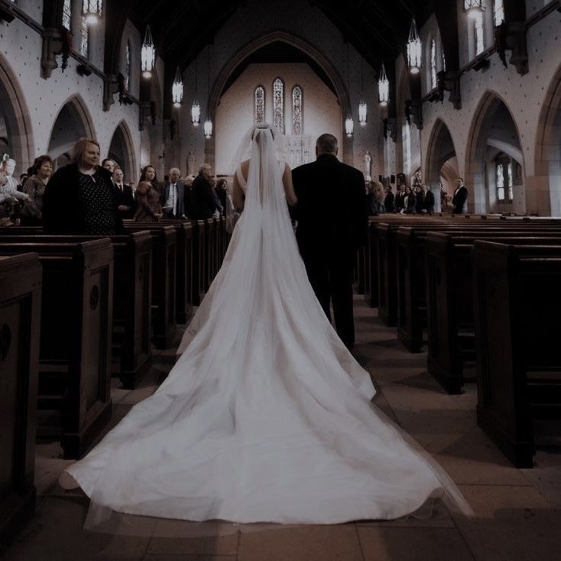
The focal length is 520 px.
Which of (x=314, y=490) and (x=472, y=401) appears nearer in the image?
(x=314, y=490)

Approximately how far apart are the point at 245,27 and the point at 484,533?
70.6 ft

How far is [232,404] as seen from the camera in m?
2.33

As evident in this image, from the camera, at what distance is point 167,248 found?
13.3 ft

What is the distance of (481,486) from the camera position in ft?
6.28

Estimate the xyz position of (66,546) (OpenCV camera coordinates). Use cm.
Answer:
(-64, 80, 156)

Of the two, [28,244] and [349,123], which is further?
[349,123]

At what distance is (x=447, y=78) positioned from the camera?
13.8 m

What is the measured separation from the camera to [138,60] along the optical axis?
16.6 meters

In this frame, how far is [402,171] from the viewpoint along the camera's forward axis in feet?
62.7

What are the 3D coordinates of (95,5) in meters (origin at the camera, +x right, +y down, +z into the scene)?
(-4.39, -6.54, 12.33)

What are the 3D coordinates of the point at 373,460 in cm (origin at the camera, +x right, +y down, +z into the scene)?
(35, 67, 193)

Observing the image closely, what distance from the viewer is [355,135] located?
2111cm

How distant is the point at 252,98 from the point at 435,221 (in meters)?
19.4

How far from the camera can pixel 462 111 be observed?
13.9 m

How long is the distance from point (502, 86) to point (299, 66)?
43.9ft

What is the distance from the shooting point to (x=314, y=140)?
22078 millimetres

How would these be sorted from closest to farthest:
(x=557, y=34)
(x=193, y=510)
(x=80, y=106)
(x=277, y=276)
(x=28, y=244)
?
1. (x=193, y=510)
2. (x=28, y=244)
3. (x=277, y=276)
4. (x=557, y=34)
5. (x=80, y=106)

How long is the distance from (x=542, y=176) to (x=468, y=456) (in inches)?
385

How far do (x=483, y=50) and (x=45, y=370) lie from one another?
1316cm

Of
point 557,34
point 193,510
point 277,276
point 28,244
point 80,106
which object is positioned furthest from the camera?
point 80,106

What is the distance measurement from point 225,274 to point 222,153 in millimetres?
20769

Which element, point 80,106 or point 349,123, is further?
point 349,123
